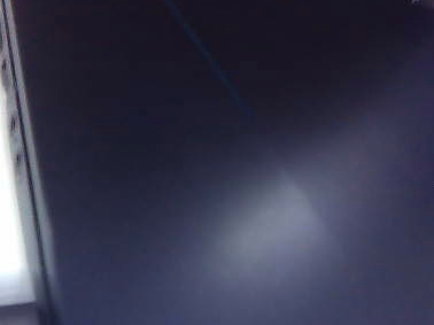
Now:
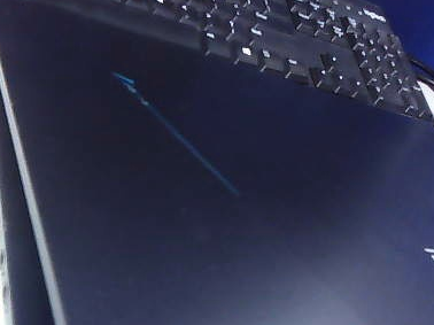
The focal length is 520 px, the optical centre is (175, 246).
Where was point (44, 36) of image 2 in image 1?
out of view
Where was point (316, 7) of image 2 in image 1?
out of view
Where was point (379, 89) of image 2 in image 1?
out of view
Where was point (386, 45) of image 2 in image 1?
out of view
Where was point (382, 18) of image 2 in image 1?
out of view
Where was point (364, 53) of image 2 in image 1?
out of view
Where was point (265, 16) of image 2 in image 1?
out of view
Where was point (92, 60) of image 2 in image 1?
out of view
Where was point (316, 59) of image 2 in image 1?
out of view
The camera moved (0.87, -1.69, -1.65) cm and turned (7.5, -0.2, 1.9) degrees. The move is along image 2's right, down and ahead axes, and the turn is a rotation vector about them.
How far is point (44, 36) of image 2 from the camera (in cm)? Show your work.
Same point in image 1: out of view, so can't triangulate
Depth ≈ 24.8 cm
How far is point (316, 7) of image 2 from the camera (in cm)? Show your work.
Same point in image 1: out of view, so can't triangulate
Depth ≈ 43.4 cm
